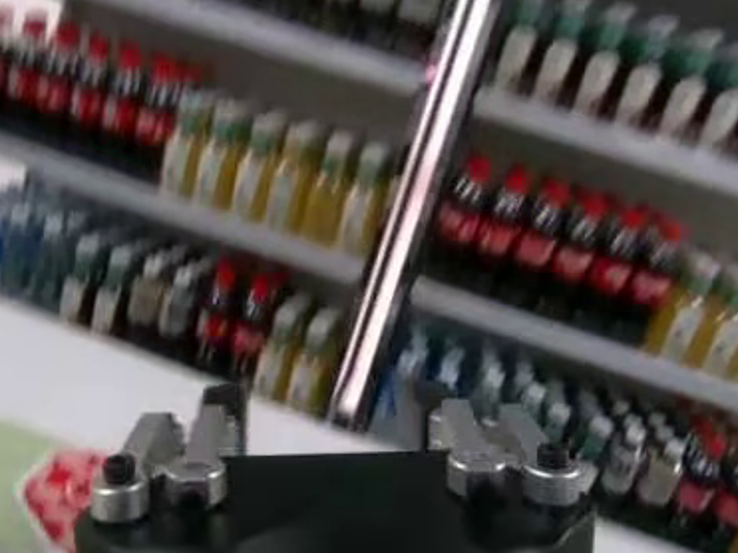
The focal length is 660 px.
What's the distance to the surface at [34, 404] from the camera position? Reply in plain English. Around 0.35 meters.
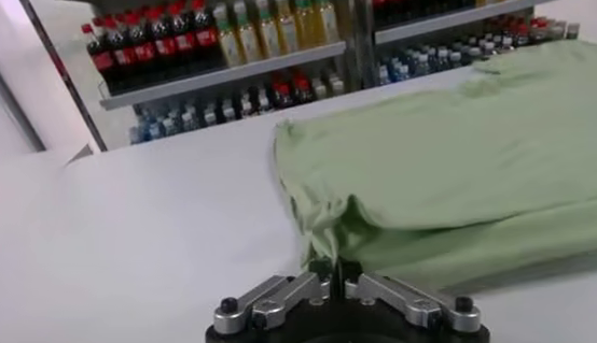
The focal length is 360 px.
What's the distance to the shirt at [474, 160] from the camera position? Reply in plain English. Around 0.33 meters.
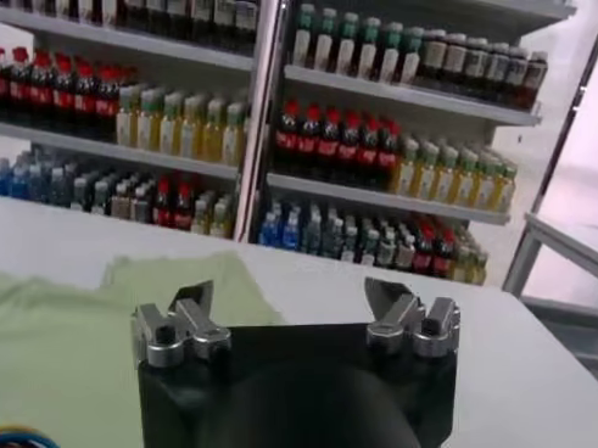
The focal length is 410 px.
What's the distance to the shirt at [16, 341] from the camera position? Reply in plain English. Around 0.34 meters.
